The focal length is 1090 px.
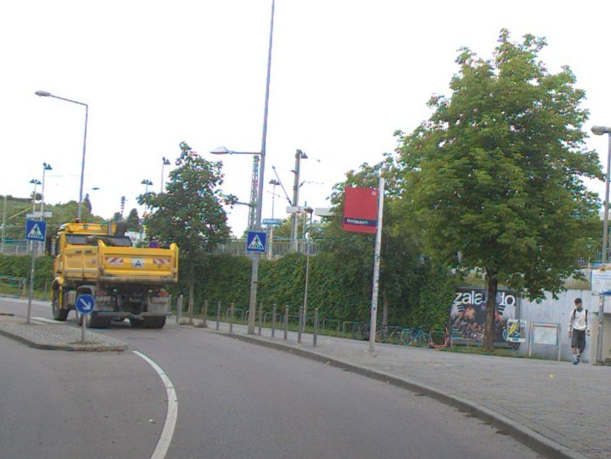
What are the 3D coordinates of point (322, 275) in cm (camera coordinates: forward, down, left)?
(5988, 239, -94)

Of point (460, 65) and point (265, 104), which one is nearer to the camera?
point (265, 104)

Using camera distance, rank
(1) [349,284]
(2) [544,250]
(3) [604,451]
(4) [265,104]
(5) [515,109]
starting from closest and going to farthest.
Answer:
(3) [604,451], (4) [265,104], (2) [544,250], (5) [515,109], (1) [349,284]

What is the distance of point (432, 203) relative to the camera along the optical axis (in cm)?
3590

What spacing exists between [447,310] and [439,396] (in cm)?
3994

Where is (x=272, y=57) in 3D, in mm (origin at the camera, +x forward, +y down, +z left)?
(34967, -5133, 1004)

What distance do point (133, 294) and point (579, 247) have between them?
1490 centimetres

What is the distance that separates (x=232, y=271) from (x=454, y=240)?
2804 centimetres

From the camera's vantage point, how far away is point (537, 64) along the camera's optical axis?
38349 mm

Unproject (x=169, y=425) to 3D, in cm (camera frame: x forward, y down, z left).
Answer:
(1253, 211, 153)

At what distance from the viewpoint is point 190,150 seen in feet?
203

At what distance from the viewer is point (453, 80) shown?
1537 inches

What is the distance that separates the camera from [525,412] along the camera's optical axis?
1326 cm

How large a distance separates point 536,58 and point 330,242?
18.6m

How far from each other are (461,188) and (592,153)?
7300mm

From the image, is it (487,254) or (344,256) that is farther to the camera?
(344,256)

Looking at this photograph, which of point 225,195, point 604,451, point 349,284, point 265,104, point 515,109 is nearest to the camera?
point 604,451

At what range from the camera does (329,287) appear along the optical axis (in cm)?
5934

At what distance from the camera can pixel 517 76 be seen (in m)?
37.4

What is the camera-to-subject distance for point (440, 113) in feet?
125

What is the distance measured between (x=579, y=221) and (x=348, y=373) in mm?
18974

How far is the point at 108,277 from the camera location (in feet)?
115

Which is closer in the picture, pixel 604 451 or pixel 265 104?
pixel 604 451
